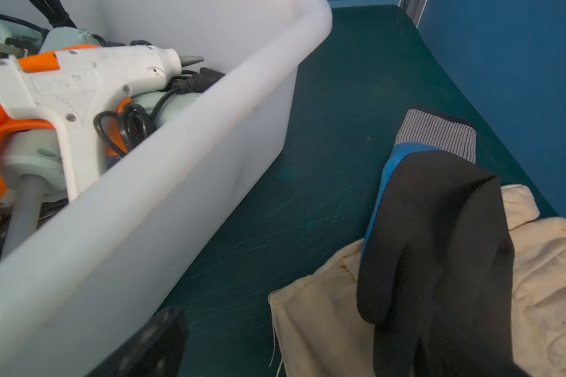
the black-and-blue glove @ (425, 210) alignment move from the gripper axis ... right 100 millimeters, down 21 millimeters
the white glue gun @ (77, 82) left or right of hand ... left
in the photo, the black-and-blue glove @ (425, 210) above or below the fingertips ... above
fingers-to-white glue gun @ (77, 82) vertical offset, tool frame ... up 70 millimeters
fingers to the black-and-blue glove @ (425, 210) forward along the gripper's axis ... 110 millimeters
